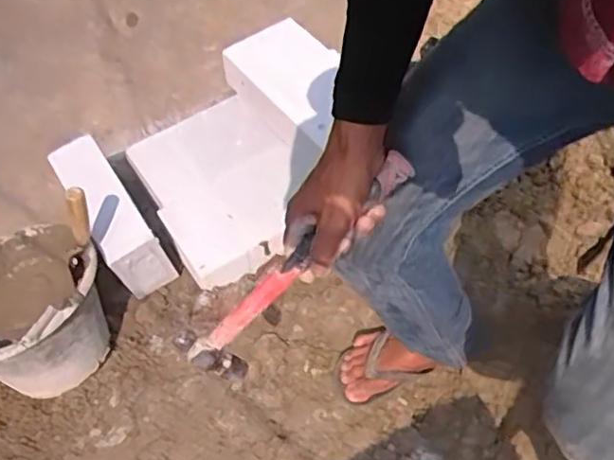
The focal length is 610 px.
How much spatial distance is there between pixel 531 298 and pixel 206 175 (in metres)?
0.66

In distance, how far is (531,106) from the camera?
0.57 metres

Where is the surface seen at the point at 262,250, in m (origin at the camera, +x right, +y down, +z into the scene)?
(-0.085, 0.039, 1.174)

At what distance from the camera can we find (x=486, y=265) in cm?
114.3

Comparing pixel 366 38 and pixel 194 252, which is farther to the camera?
pixel 194 252

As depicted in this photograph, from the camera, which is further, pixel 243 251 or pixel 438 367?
pixel 243 251

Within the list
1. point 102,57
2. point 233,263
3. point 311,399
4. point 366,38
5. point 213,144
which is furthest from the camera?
point 102,57

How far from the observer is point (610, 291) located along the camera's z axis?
53.6 cm

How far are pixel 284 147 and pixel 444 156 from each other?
0.71m

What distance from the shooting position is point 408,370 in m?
0.97

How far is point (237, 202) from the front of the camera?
121.2 centimetres

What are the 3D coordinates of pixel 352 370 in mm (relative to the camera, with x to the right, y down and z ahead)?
(73, 224, 977)

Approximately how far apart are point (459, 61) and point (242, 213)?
0.68 metres

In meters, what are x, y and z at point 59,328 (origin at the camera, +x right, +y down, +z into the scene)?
(-0.381, 0.152, 0.931)

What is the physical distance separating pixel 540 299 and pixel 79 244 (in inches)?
31.17

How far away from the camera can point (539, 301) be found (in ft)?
3.52

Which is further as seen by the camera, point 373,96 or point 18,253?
point 18,253

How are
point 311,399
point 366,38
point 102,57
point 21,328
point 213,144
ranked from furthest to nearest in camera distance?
point 102,57
point 213,144
point 21,328
point 311,399
point 366,38

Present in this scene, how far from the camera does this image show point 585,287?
107.2 centimetres

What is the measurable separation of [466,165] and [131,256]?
0.66m

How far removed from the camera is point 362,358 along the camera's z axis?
0.99 m

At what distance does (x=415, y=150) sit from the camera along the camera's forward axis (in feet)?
1.93

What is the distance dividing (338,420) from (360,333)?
6.00 inches
